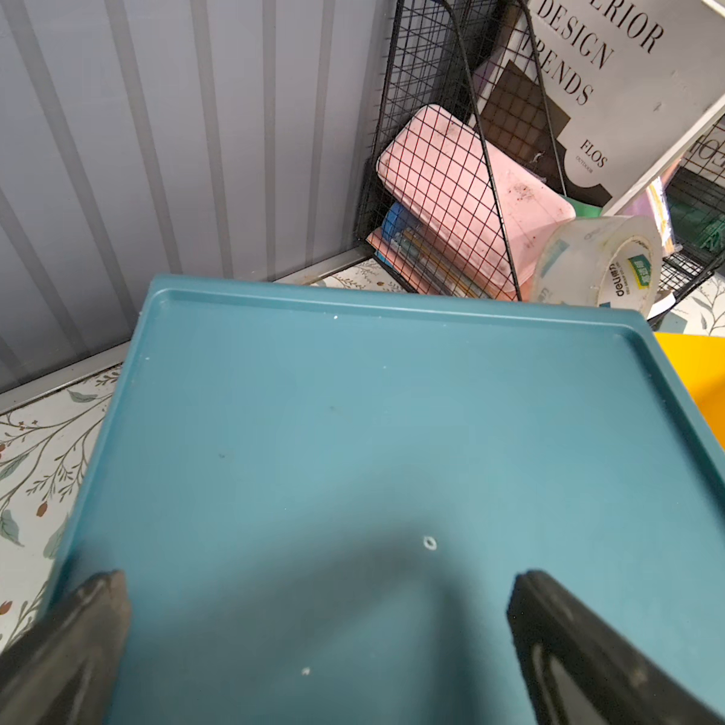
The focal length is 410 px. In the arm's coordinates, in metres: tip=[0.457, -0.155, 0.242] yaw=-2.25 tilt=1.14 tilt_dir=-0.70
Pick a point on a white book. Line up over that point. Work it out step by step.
White book: pixel (646, 66)
Where the gripper would land: (312, 596)
Offset right in the image: about 0.242 m
Offset up in the image: about 0.315 m
Image right, in the arm's axes = (cos(yaw), sin(yaw)) = (cos(-2.25), sin(-2.25)) = (-0.628, -0.778)
Image up, in the arm's axes = (-sin(yaw), cos(yaw)) = (0.778, -0.628)
Move = offset right * image right + offset up * image up = 0.242 * (-0.628, -0.778) + 0.315 * (0.778, -0.628) = (0.093, -0.386) m
New position = tip + move = (0.457, -0.155) + (0.093, -0.386) = (0.550, -0.541) m
Length of the move = sqrt(0.093^2 + (-0.386)^2) = 0.397 m
Lined up to begin with (within 0.02 m)? 0.397 >= 0.02, so no
